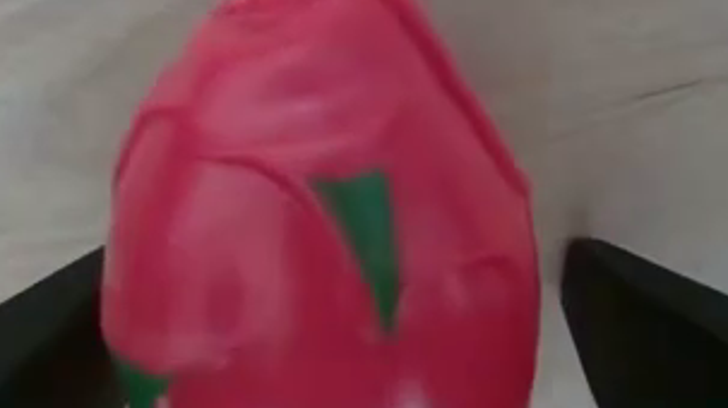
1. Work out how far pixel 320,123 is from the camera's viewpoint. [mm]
The camera is 69 mm from pixel 320,123.
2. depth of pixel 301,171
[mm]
Its depth is about 67 mm.
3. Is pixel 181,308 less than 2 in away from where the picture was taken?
No.
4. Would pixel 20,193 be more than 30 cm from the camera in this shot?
No.
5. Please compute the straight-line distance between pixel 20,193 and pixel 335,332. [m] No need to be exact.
0.07 m or so.
